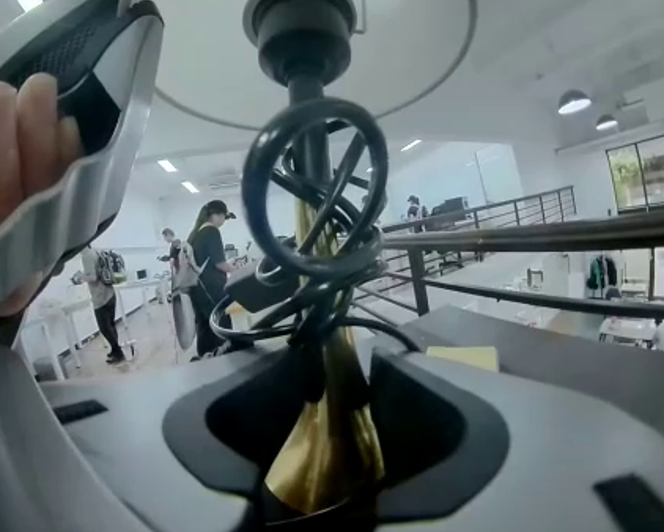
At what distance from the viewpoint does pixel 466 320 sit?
69.2 centimetres

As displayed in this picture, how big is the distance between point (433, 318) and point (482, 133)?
362.5cm

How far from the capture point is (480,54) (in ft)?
7.29

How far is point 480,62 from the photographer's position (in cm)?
239.3

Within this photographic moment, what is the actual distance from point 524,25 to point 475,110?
1457 mm

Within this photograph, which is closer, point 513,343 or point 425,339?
point 513,343

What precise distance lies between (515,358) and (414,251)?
0.71 m

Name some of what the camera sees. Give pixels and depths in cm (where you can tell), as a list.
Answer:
- brass stem (318, 455)
- black cord (313, 184)
- yellow note (463, 356): 46.7 cm

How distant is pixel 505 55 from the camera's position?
7.062 ft

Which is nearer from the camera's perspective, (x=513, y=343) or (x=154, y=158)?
(x=513, y=343)

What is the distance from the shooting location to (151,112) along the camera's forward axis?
1643mm

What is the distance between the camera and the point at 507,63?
231.0 cm

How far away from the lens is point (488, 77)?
2.67m

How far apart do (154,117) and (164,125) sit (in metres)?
0.14

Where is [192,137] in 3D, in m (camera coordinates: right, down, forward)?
(-1.322, -1.130, 1.820)

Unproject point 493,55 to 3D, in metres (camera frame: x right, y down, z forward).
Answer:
(2.438, -3.031, 2.202)

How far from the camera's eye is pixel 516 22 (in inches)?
58.98
